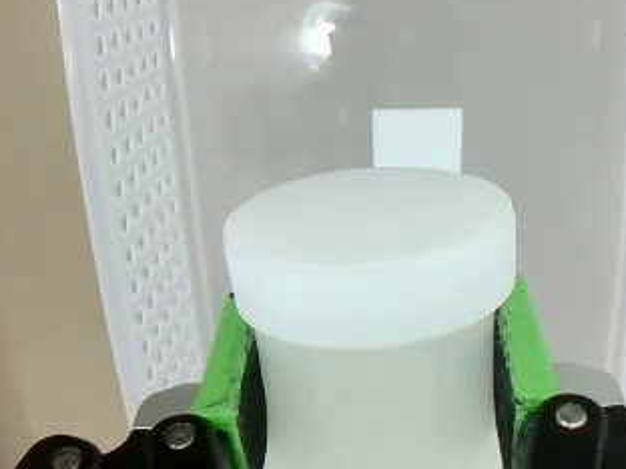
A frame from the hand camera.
When the surface at (418,467) and the surface at (486,169) are compared by camera distance, the farther is the surface at (486,169).
When the surface at (135,179) and the surface at (614,347) are compared by camera distance, the farther is the surface at (614,347).
The distance between the lens and the surface at (324,61) is eleven inches.
In this image, the depth of the surface at (432,95) is roughly eleven inches.
The camera sees the surface at (424,91) at a depth of eleven inches.
In the real scene, the surface at (614,347) and the surface at (432,95) are separated by six inches, point to point.
